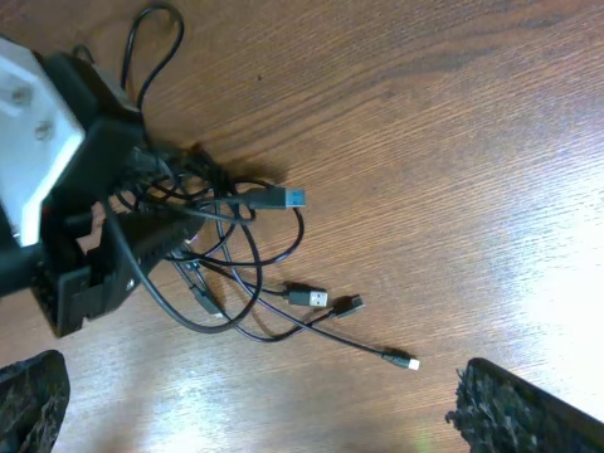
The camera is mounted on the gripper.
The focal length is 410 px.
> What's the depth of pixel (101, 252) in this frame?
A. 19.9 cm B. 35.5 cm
A
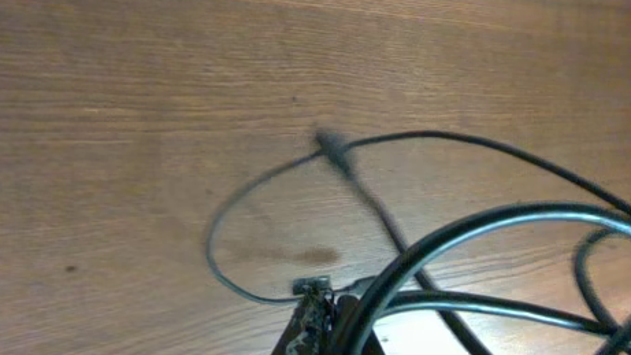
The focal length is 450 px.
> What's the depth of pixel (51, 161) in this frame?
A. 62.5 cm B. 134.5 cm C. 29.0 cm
C
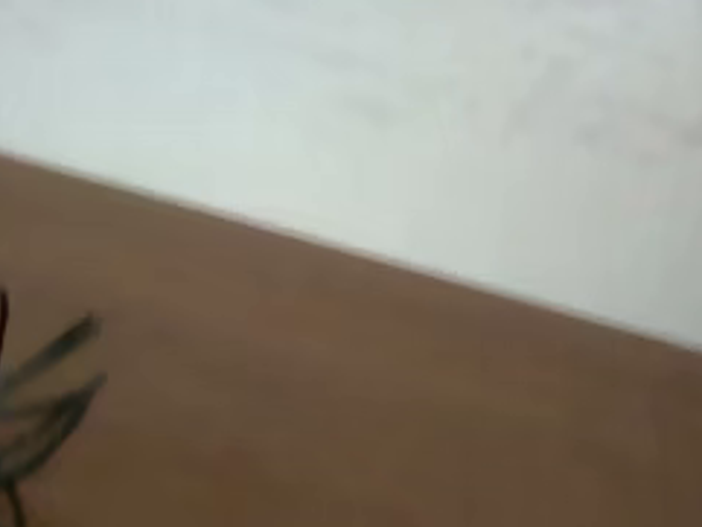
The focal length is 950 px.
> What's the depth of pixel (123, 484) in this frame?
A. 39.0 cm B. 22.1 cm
A
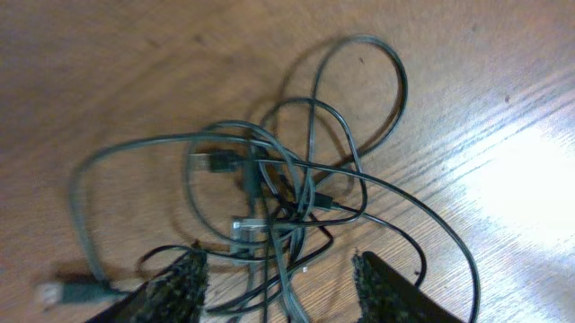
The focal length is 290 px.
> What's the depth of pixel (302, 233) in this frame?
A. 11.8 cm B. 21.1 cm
B
